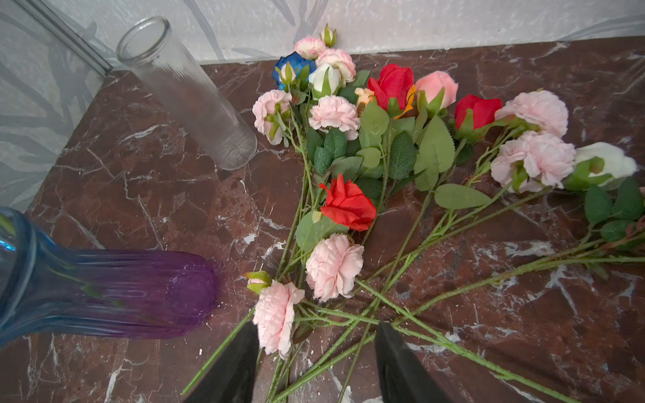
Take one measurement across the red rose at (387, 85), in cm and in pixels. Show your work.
True size ≈ 5.4 cm
Opposite edges: (369, 79), (408, 92)
Size in the image = √((408 - 369)² + (92 - 79)²) = 41 px
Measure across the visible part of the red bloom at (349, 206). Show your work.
True size ≈ 8.3 cm
Opposite edges: (319, 184), (372, 223)
Size in the image = √((372 - 319)² + (223 - 184)²) = 66 px
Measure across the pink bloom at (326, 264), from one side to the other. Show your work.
True size ≈ 5.6 cm
Opposite edges: (309, 258), (355, 276)
Size in the image = √((355 - 309)² + (276 - 258)²) = 49 px
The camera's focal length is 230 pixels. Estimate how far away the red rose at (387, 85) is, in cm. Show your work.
Depth = focal length × true size / size in the image = 230 × 5.4 / 41 = 30.3 cm
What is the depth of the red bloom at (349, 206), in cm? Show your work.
Depth = focal length × true size / size in the image = 230 × 8.3 / 66 = 28.9 cm
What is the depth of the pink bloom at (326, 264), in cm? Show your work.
Depth = focal length × true size / size in the image = 230 × 5.6 / 49 = 26.3 cm
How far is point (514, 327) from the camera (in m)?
0.26
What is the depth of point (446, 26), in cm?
40.6
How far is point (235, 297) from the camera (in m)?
0.33
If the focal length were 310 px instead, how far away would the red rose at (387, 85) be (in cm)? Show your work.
Depth = focal length × true size / size in the image = 310 × 5.4 / 41 = 40.8 cm
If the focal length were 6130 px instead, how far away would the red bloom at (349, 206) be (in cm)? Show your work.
Depth = focal length × true size / size in the image = 6130 × 8.3 / 66 = 770.9 cm
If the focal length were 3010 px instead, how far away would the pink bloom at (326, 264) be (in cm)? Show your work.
Depth = focal length × true size / size in the image = 3010 × 5.6 / 49 = 344.0 cm
